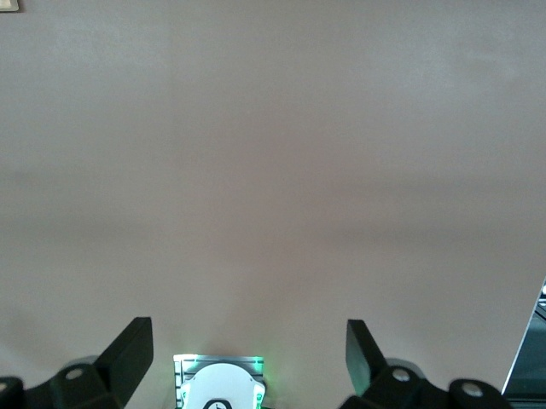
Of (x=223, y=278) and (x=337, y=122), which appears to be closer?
(x=337, y=122)

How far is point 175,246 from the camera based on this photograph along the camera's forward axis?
63.2cm

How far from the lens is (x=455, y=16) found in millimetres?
517

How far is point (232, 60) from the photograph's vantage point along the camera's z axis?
528 millimetres

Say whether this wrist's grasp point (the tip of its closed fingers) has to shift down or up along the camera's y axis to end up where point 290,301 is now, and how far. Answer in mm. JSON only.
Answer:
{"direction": "down", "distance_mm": 137}

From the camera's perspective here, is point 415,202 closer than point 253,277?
Yes

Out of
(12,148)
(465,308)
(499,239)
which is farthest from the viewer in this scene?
(465,308)

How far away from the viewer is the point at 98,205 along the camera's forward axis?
1.971 feet

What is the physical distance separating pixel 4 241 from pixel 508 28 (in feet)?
3.14

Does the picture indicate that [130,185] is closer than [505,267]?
Yes

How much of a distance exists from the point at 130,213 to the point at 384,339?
587 mm

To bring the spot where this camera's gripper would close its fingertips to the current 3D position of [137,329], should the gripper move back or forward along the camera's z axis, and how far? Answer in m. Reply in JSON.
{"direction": "back", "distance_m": 0.029}

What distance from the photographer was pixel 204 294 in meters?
0.67

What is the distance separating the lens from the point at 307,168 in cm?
59.0

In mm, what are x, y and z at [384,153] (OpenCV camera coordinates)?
(194, -93, 585)

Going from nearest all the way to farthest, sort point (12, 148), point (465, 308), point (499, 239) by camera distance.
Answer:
point (12, 148)
point (499, 239)
point (465, 308)

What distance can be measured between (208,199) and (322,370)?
0.47m

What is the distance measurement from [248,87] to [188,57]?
0.11 metres

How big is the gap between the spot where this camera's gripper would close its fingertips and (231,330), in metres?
0.58

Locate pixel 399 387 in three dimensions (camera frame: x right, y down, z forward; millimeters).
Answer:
(37, 54, 98)

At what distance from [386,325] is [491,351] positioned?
26.1cm

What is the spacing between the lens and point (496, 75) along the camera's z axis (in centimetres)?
54.7

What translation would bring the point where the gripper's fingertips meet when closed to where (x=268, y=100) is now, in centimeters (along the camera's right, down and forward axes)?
(-0.1, -23.5, 38.6)

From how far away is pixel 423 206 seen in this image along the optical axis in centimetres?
62.0

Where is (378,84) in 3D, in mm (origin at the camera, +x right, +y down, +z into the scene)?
(172, -202, 547)

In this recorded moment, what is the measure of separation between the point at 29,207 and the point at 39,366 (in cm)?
37.5

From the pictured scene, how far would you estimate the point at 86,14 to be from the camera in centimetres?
50.1
